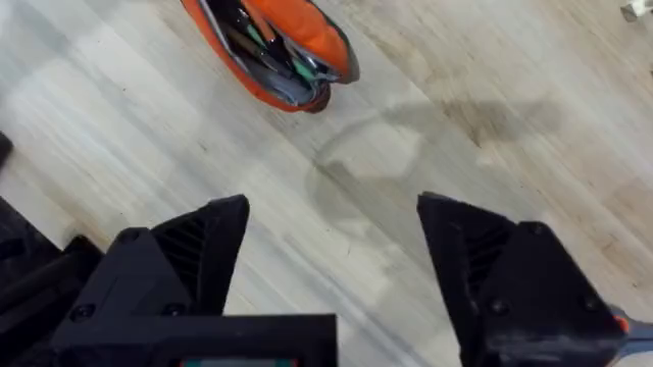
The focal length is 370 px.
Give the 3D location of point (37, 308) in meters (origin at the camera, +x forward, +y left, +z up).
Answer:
(0.407, 0.321, -0.143)

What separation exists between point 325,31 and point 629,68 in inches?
11.43

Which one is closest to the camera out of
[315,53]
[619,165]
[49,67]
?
[315,53]

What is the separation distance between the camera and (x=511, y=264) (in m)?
0.116

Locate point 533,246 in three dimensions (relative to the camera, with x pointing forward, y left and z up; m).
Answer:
(0.123, -0.066, -0.022)

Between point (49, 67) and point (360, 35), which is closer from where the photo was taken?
point (360, 35)

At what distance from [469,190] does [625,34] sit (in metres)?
0.202

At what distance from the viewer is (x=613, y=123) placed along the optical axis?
366 mm

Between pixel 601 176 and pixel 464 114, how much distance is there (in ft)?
0.496

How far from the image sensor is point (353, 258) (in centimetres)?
43.0

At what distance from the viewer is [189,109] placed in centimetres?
42.0

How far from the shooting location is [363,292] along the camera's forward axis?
1.432ft

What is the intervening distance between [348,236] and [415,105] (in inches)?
6.36

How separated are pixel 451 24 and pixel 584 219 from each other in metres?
0.243

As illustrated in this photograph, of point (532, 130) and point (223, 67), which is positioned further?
point (223, 67)

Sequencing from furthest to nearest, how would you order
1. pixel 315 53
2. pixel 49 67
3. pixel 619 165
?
1. pixel 49 67
2. pixel 619 165
3. pixel 315 53

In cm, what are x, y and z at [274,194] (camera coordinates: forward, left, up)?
(42.7, 6.4, -1.8)

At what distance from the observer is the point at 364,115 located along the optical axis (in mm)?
396

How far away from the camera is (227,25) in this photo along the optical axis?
0.366 metres

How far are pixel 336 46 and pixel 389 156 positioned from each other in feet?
0.420

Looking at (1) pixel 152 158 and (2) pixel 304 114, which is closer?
(2) pixel 304 114

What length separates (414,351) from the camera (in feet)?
1.454

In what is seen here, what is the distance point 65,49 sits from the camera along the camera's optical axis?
0.425m
